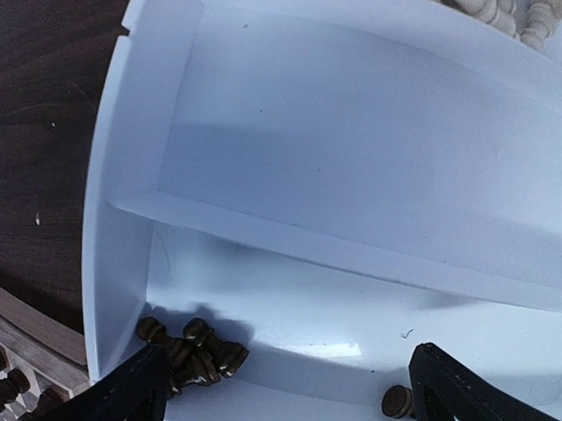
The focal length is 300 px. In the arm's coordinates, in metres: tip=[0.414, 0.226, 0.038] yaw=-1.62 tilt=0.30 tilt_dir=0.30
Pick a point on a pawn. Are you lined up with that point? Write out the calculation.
Pawn: pixel (229, 354)
Spot straight below the gripper: (295, 333)
Error right in the picture: about -0.026 m
Error up in the picture: about -0.005 m
Picture right, in the arm's axes = (cos(yaw), sin(yaw)) = (cos(-1.62), sin(-1.62)) = (-0.049, -0.999)
Picture up, in the arm's axes = (-sin(yaw), cos(yaw)) = (0.999, -0.049)
Move = error right * picture right + error up * picture up = -0.026 * (-0.049, -0.999) + (-0.005) * (0.999, -0.049) = (-0.004, 0.026) m
Target = tip + move = (0.414, 0.226) + (-0.004, 0.026) = (0.410, 0.252) m
Distance to move = sqrt((-0.004)^2 + 0.026^2) = 0.026 m
Lined up (within 0.02 m)? 0.026 >= 0.02, so no
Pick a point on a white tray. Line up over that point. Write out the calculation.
White tray: pixel (314, 168)
Spot straight below the gripper: (295, 333)
Error right in the picture: about 0.008 m
Error up in the picture: about 0.066 m
Picture right, in the arm's axes = (cos(yaw), sin(yaw)) = (cos(-1.62), sin(-1.62)) = (-0.049, -0.999)
Picture up, in the arm's axes = (-sin(yaw), cos(yaw)) = (0.999, -0.049)
Move = error right * picture right + error up * picture up = 0.008 * (-0.049, -0.999) + 0.066 * (0.999, -0.049) = (0.066, -0.011) m
Target = tip + move = (0.414, 0.226) + (0.066, -0.011) = (0.480, 0.215) m
Distance to move = sqrt(0.066^2 + (-0.011)^2) = 0.067 m
Already lined up (within 0.02 m)? 0.067 >= 0.02, so no
